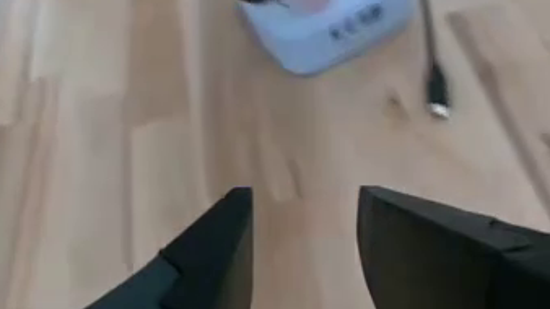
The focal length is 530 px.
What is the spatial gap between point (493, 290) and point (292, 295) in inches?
8.76

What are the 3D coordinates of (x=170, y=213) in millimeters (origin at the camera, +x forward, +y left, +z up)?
(319, 64, -35)

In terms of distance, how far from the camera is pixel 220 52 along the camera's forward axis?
1.222ft

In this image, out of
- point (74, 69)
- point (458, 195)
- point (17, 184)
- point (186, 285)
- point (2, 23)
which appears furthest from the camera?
point (2, 23)

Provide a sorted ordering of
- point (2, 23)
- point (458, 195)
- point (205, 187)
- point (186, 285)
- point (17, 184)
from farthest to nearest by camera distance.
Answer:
point (2, 23)
point (17, 184)
point (205, 187)
point (458, 195)
point (186, 285)

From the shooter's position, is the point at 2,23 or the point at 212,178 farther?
the point at 2,23

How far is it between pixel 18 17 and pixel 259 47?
235 mm

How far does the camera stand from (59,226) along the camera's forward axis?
33.2cm

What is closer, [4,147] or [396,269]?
[396,269]

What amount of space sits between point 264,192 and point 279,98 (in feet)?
0.220

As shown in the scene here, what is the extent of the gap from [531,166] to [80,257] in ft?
0.857

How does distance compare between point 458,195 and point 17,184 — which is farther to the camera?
point 17,184

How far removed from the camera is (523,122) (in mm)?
296

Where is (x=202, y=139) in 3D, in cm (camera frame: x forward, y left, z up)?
(34.0, 4.7, 1.0)

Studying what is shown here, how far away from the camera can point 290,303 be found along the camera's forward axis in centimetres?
27.7

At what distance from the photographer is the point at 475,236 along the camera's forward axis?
0.238ft

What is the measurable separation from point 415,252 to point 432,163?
0.225 m

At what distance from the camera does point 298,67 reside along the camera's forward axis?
0.334m

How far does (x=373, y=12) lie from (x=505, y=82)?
0.087 meters

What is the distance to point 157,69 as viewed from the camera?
1.246 ft

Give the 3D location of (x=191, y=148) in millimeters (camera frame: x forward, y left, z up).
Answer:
(338, 54, 4)

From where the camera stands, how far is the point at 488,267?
6.5 cm

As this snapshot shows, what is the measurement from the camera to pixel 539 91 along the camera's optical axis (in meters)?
0.303
